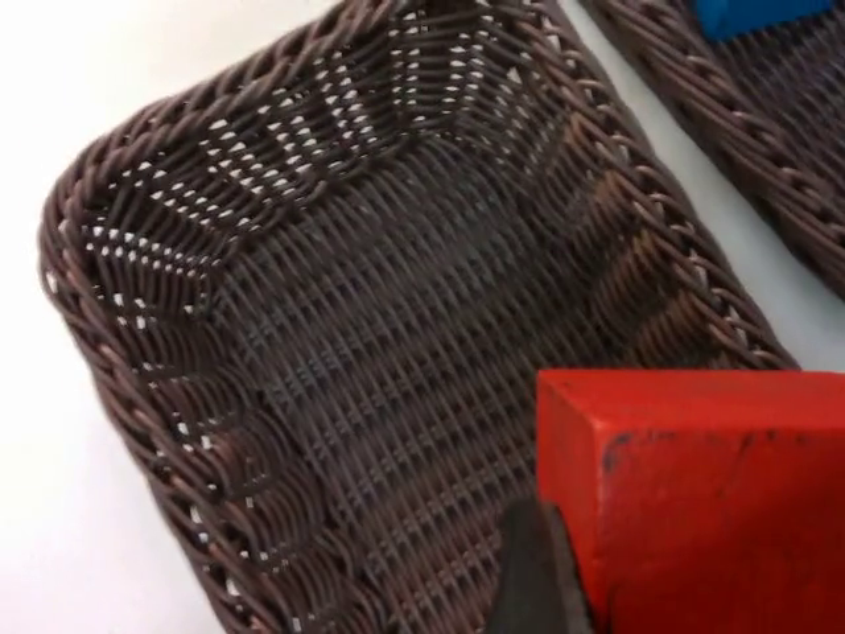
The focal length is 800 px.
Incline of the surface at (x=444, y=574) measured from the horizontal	3 deg
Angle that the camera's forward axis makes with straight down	10 deg
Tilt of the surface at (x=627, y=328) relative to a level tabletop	66 deg
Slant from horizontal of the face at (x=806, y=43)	5 deg
